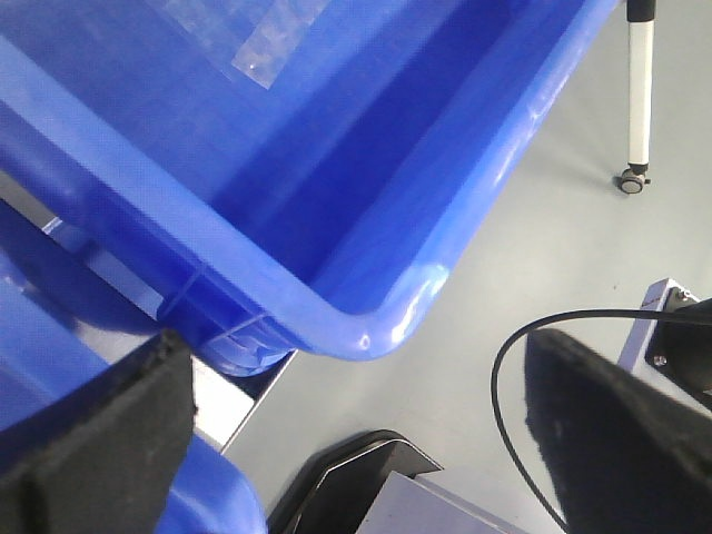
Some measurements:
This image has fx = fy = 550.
**Question:** Which of these is closer to the viewer: the castor at [635, 179] or point [188, 23]? If something is missing from the image, reply "n/a".
**Answer:** Point [188, 23].

**Question:** What's the camera depth reading for point [294, 165]? A rough figure will do.
**Answer:** Around 370 millimeters.

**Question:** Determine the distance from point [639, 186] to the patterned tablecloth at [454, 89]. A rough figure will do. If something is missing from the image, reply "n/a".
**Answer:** n/a

